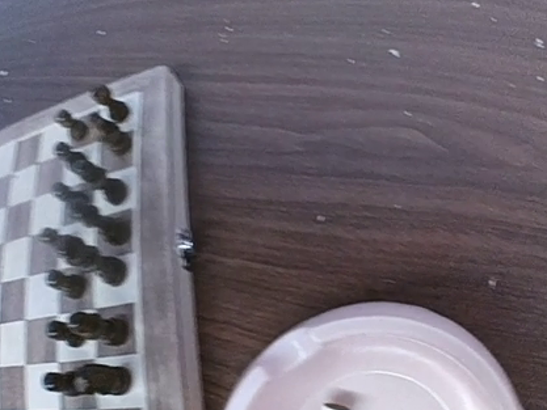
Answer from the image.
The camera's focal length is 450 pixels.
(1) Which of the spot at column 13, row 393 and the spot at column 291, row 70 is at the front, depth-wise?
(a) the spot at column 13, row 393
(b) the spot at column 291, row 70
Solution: (a) the spot at column 13, row 393
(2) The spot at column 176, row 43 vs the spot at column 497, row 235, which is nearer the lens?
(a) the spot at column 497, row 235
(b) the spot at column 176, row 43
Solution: (a) the spot at column 497, row 235
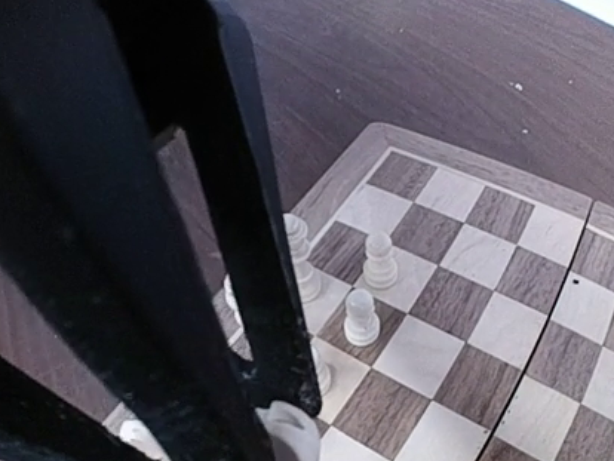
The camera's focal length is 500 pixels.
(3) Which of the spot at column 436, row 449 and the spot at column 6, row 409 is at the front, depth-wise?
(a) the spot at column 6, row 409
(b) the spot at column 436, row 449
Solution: (a) the spot at column 6, row 409
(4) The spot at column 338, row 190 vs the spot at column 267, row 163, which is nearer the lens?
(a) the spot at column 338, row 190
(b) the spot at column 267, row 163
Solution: (b) the spot at column 267, row 163
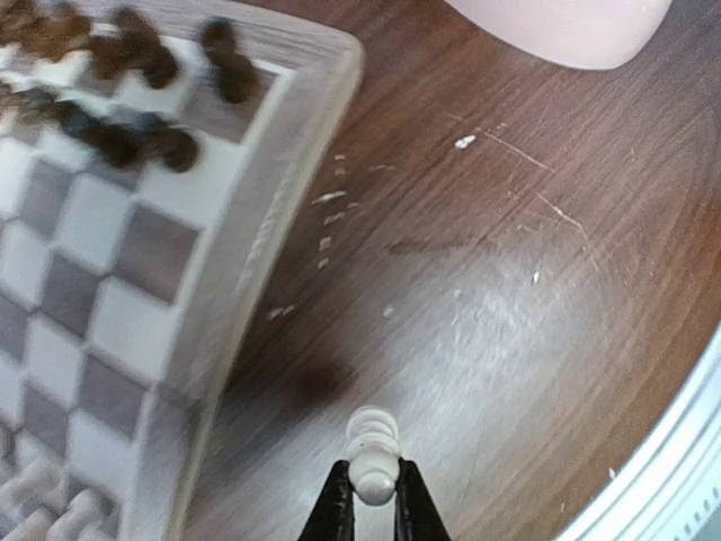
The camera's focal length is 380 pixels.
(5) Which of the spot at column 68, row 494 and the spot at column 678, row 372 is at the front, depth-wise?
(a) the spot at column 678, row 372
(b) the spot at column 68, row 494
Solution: (b) the spot at column 68, row 494
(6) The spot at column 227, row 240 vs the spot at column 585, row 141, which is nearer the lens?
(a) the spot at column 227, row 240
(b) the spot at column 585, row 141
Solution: (a) the spot at column 227, row 240
